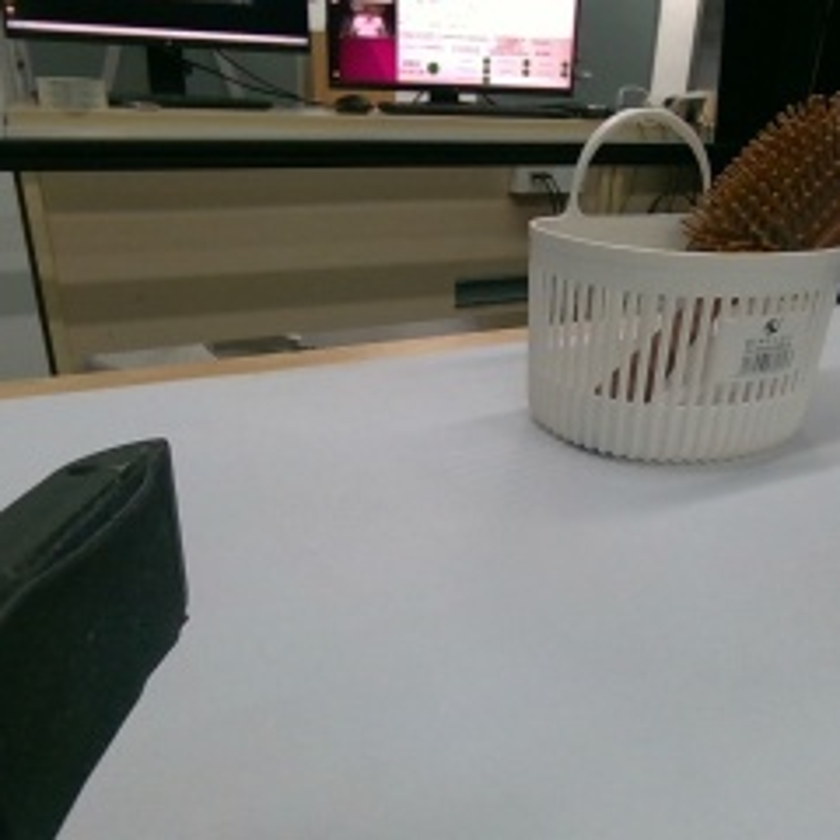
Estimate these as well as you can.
Q1. Which half of the frame is the better place to drop a tool that must not touch the brown wooden paddle hairbrush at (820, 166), left or right?
A) right
B) left
A1. B)

Q2. For someone facing the lens head-on, which arm, left or right, would have to reach across their body to touch the basket at (677, 334)?
A) left
B) right
A2. B)

Q3. Dragging the brown wooden paddle hairbrush to the left in the image: toward the centre or away from the centre?
A) away from the centre
B) toward the centre
A3. B)

